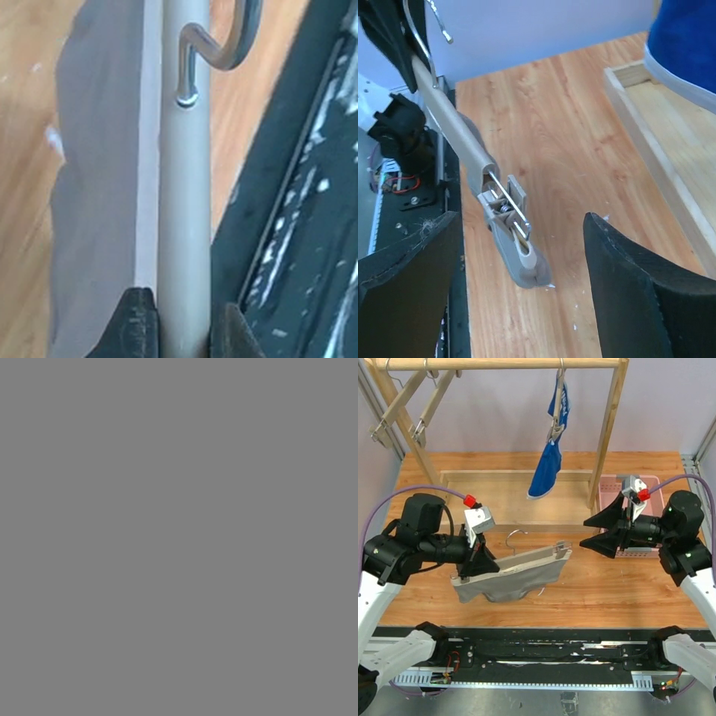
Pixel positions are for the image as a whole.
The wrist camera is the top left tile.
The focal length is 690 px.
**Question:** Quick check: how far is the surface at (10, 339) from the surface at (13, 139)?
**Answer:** Approximately 12.0 cm.

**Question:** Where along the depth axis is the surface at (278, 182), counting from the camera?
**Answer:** That's 46.7 cm.

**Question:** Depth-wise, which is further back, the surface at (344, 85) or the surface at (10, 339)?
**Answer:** The surface at (344, 85), I'd say.

